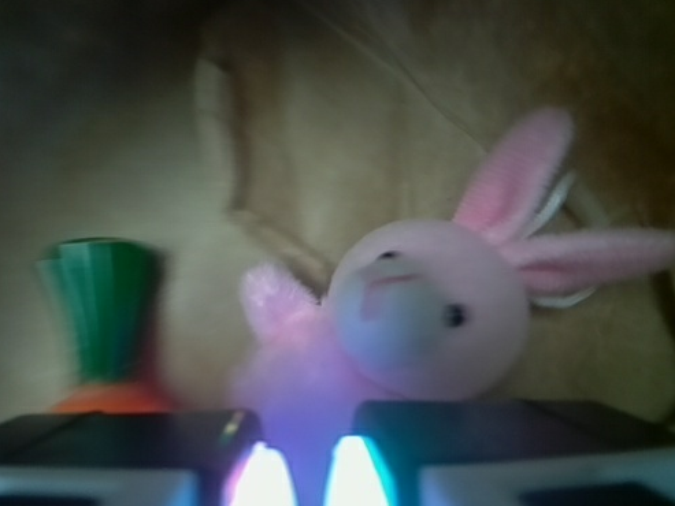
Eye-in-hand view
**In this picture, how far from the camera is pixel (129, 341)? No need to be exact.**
About 4 in from the camera.

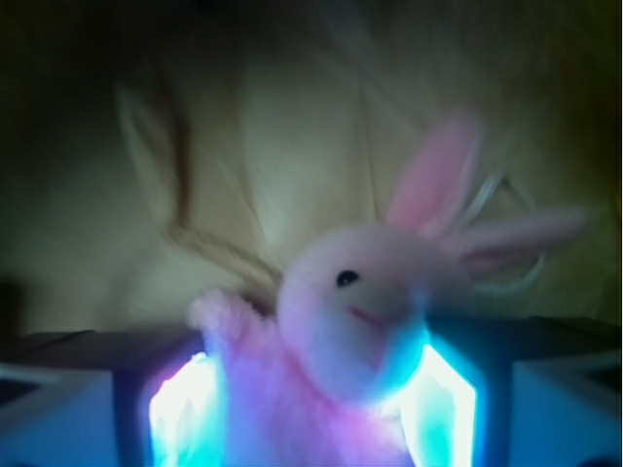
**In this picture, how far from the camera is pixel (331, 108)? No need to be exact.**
About 3 in from the camera.

